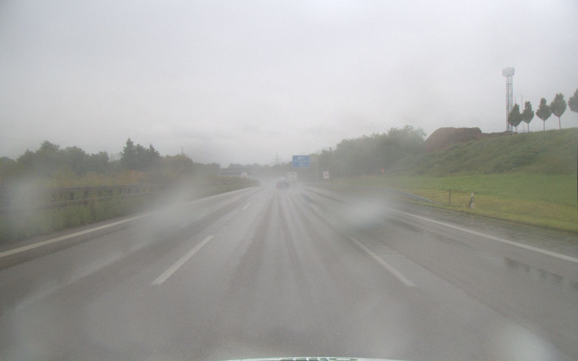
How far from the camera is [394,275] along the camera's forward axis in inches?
309

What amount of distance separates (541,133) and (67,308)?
7793 cm

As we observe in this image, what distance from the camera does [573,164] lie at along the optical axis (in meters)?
48.2

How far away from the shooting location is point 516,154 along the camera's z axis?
6330 centimetres

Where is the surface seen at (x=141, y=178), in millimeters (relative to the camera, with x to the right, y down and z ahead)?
(-9092, 50, 28920)

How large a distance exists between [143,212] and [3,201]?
882 cm

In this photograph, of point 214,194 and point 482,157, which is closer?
point 214,194

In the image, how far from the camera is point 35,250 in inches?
406

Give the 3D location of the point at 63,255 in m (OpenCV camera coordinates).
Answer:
(-4.64, 1.50, 9.80)

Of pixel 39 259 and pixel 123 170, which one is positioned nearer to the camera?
pixel 39 259

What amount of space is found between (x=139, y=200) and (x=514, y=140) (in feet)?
224

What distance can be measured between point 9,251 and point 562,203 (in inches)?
956

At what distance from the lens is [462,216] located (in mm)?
24731

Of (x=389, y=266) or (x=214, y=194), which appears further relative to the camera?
(x=214, y=194)

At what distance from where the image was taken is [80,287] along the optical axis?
6.85 m

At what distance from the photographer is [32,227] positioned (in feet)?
41.5

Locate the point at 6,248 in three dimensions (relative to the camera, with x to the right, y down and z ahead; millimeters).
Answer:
(-6321, 1487, 10708)

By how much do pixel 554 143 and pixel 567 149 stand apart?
633 centimetres

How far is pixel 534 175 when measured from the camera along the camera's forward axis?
49.8 m

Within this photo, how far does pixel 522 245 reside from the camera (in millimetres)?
11680

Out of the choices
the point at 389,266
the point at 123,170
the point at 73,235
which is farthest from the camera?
the point at 123,170

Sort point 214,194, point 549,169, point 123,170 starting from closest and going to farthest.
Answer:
point 123,170, point 214,194, point 549,169

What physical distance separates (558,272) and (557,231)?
338 inches
